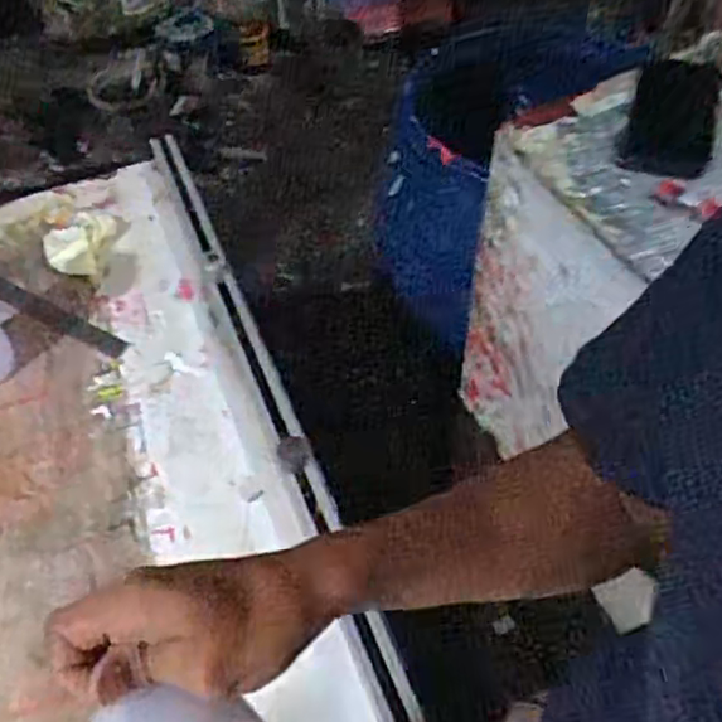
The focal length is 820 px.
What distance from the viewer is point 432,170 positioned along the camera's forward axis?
3.637 ft

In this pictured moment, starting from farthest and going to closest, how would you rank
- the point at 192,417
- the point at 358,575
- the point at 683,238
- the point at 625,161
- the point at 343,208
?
the point at 343,208
the point at 192,417
the point at 625,161
the point at 683,238
the point at 358,575

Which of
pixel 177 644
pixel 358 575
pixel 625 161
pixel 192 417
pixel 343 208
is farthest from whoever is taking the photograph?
pixel 343 208

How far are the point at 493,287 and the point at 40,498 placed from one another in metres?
0.56

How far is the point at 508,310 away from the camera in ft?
3.20

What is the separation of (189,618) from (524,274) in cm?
62.8

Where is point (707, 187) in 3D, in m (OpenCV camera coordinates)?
(0.314, -0.159, 0.765)

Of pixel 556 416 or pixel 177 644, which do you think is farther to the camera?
pixel 556 416

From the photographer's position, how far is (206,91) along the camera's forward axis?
246.7cm

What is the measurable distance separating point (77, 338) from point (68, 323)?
0.03 metres

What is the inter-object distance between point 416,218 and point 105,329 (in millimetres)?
464

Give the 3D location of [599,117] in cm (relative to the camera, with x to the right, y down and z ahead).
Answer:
(24.1, -24.7, 83.8)

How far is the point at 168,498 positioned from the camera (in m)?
0.87

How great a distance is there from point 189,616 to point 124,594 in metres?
0.03

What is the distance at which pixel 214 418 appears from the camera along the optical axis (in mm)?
911

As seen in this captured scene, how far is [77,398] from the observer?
95.1 cm

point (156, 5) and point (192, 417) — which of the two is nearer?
point (192, 417)

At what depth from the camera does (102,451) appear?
90.1 cm

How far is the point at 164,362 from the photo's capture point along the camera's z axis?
3.178 ft

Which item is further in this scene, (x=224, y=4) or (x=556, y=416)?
(x=224, y=4)

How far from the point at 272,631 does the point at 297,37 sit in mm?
2545

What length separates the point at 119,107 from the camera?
232.1 centimetres

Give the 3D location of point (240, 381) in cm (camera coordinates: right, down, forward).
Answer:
(-14.0, 2.3, 94.6)
